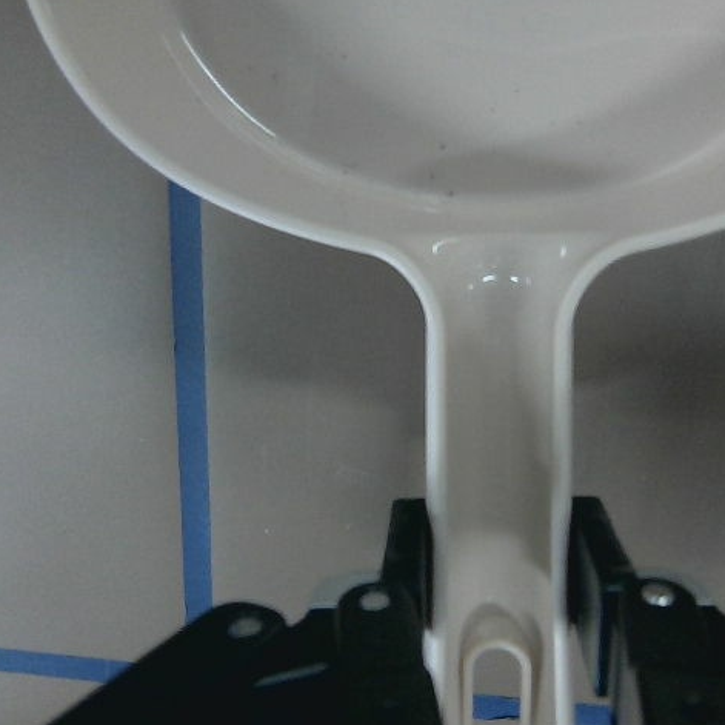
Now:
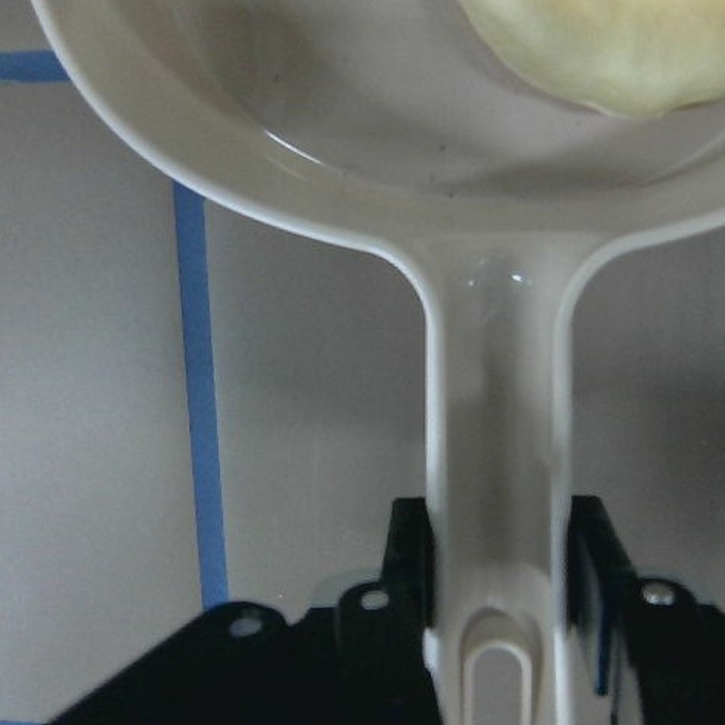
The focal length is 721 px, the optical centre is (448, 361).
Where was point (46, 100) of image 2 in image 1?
out of view
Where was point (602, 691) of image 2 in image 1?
on the gripper
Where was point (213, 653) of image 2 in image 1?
on the gripper
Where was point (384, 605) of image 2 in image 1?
on the gripper
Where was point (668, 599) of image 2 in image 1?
on the gripper
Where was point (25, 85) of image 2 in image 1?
out of view
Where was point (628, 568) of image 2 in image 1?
on the gripper
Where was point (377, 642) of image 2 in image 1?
on the gripper
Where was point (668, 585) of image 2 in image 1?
on the gripper
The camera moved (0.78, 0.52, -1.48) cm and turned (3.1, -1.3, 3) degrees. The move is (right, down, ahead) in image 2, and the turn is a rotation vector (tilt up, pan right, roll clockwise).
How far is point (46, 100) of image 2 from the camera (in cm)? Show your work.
In image 1: out of view, so can't triangulate
Depth ≈ 22.7 cm
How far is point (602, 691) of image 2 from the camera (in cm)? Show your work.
In image 1: it moves with the camera, so can't triangulate
Depth ≈ 12.3 cm
